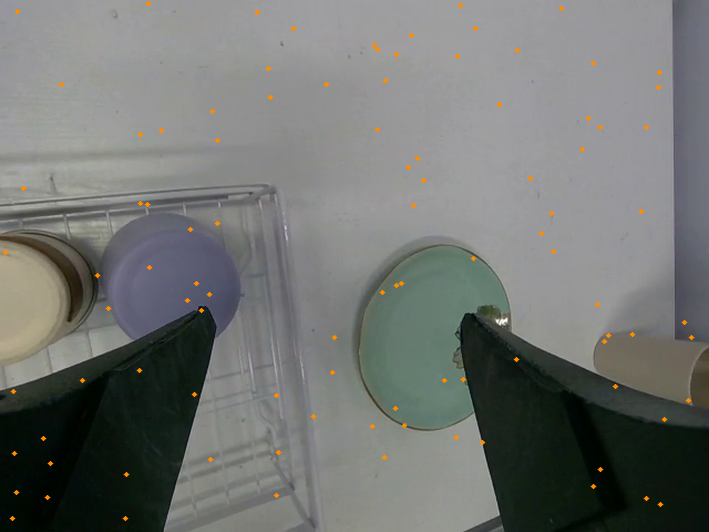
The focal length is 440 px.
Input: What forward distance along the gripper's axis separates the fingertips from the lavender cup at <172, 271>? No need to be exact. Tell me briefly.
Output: Close to 2 in.
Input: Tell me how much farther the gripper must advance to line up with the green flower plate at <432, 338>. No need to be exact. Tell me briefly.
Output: It's 7 in.
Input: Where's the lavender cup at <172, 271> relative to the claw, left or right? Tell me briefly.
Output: Looks like left.
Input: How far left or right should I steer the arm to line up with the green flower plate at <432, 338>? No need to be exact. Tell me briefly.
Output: Maybe 4 in to the right.
